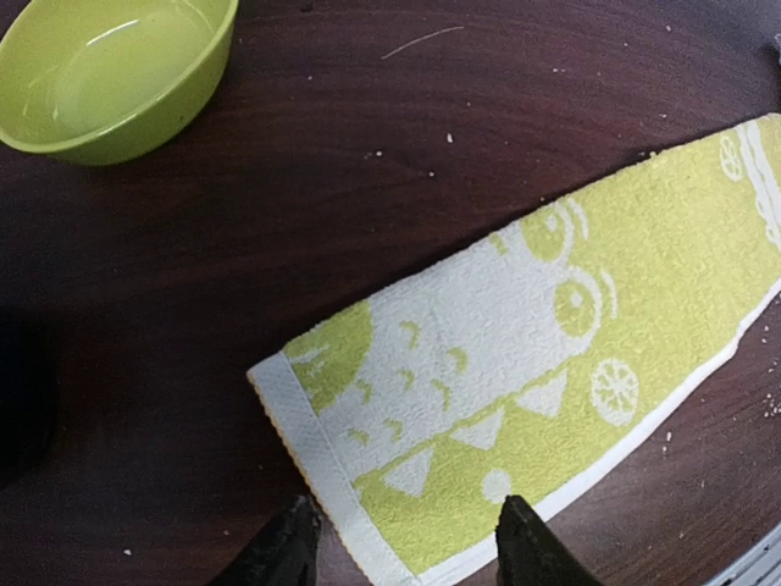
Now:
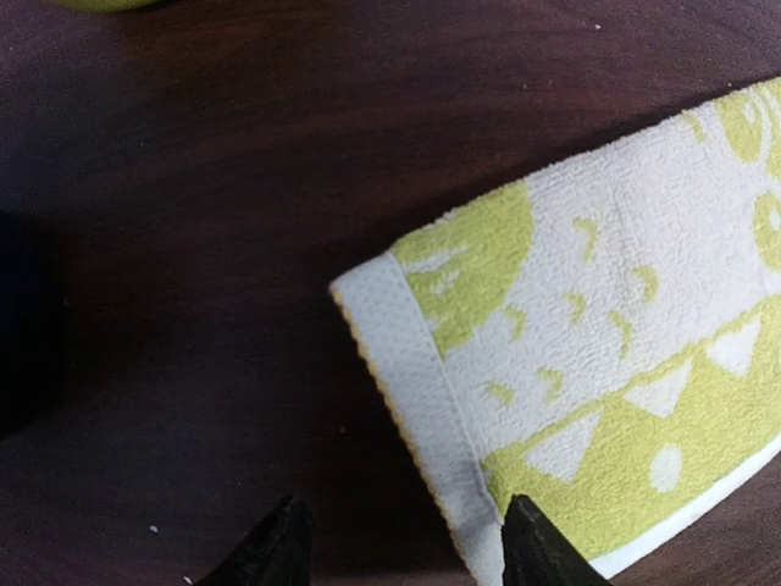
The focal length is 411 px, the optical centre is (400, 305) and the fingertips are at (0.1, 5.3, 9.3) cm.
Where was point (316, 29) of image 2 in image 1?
[234, 191]
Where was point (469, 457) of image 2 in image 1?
[342, 479]
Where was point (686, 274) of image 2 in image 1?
[491, 349]
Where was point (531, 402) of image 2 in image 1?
[382, 442]
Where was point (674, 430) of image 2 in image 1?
[497, 458]
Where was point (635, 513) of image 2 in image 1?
[475, 519]
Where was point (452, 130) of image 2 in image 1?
[322, 266]
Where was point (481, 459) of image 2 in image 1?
[351, 481]
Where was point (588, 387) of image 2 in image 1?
[422, 431]
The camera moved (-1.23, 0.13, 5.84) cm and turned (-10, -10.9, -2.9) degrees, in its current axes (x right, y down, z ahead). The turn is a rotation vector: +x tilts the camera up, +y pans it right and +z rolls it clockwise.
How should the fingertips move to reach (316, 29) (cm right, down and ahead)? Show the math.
Same point in image 1: (234, 191)
Lens distortion: too large to triangulate
Estimated depth ≈ 9.8 cm
Right of the camera ≈ -2.4 cm
Down from the camera ≈ -7.9 cm
Offset = (right, down, depth) - fingertips = (-2.4, -7.9, 9.8) - (0.1, 5.3, 9.3) = (-2.5, -13.2, 0.5) cm
Is that point where the fingertips would close? no
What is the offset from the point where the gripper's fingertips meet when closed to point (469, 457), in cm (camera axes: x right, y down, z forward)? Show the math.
Same point in image 1: (342, 479)
Lens distortion: too large to triangulate
Estimated depth ≈ 9.8 cm
Right of the camera ≈ 1.7 cm
Down from the camera ≈ 3.9 cm
Offset = (right, down, depth) - fingertips = (1.7, 3.9, 9.8) - (0.1, 5.3, 9.3) = (1.6, -1.4, 0.5) cm
Is that point where the fingertips would close? maybe
